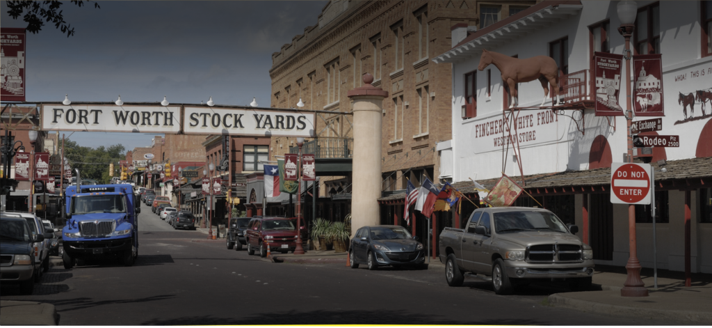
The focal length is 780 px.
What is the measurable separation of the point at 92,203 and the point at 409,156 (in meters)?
15.0

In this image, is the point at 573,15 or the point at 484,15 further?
the point at 484,15

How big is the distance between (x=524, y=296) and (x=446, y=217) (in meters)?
16.7

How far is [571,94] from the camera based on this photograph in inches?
930

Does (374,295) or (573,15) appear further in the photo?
(573,15)

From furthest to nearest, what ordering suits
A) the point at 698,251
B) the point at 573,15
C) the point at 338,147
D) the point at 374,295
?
1. the point at 338,147
2. the point at 573,15
3. the point at 698,251
4. the point at 374,295

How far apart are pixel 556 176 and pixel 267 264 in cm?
1140

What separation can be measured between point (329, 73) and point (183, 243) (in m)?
14.5

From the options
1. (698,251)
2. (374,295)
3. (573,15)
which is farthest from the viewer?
(573,15)

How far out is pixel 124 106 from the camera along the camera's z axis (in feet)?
93.1

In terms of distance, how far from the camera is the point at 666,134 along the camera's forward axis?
20406mm

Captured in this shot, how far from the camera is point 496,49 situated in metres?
29.6

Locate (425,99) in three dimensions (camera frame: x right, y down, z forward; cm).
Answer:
(313, -292, 3544)

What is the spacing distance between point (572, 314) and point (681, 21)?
412 inches

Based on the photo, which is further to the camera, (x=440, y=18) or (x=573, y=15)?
(x=440, y=18)

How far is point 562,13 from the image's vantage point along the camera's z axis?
25.0m

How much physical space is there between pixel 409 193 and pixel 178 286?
39.4 feet

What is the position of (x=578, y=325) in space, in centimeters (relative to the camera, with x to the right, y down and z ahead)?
(326, 236, 1145)

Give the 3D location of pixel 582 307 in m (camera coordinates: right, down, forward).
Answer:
(3.99, 2.52, 13.80)

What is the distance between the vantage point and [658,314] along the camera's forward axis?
40.9ft

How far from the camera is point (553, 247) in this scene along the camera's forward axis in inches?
636

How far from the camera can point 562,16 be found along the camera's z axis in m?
25.2

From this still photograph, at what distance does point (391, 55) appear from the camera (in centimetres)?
3916
